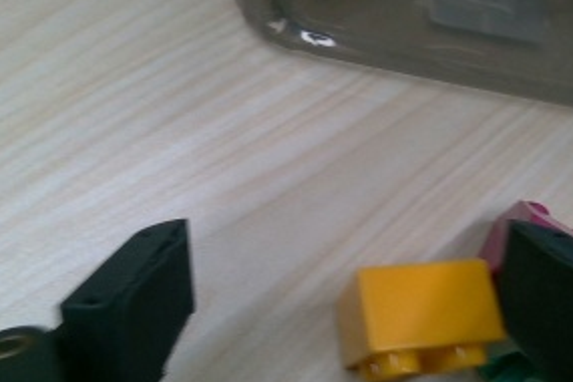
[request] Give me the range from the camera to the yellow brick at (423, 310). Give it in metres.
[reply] 0.098m.
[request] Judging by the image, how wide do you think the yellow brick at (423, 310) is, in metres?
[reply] 0.026m.
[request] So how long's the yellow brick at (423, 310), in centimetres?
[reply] 4.0cm.
